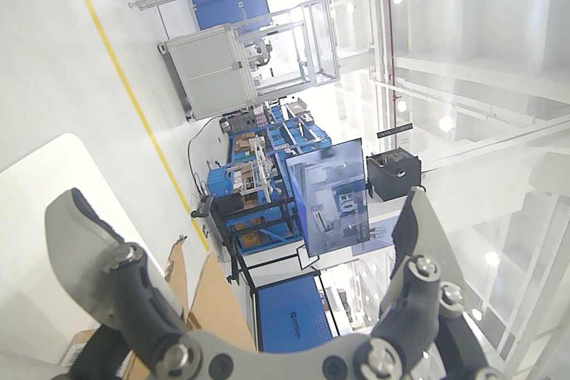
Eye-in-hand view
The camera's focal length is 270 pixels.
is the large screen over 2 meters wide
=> No
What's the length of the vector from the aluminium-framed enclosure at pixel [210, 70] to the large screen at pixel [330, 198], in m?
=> 1.99 meters
